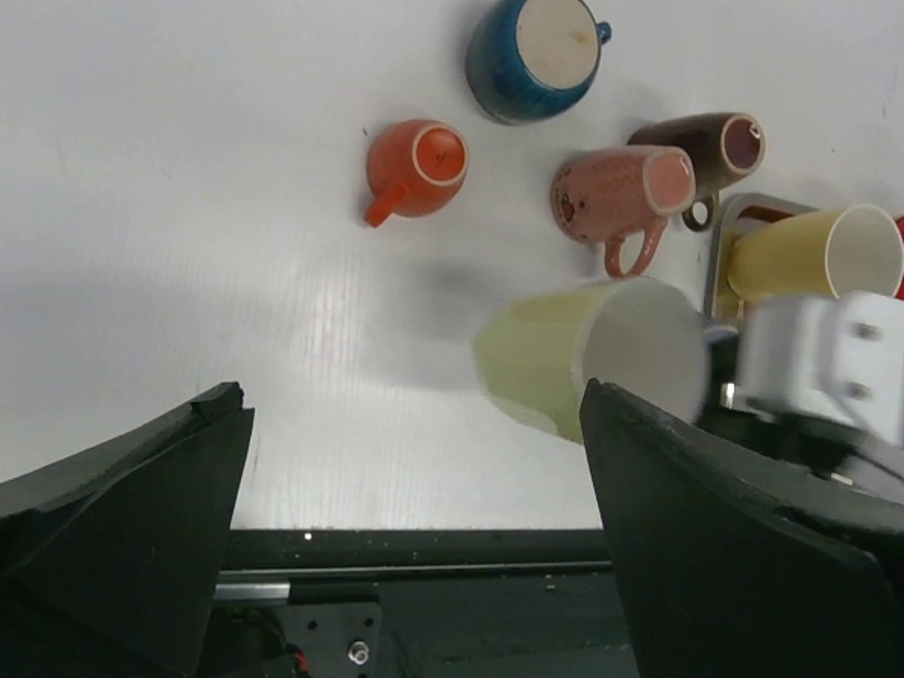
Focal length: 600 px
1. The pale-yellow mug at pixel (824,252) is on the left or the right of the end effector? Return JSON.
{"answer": "right"}
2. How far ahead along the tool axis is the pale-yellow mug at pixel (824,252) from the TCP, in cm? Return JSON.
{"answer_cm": 22.3}
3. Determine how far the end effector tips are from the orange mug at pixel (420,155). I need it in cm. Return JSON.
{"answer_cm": 23.9}
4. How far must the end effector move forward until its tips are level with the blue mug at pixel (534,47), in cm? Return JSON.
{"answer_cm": 28.7}
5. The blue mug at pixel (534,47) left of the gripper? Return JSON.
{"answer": false}
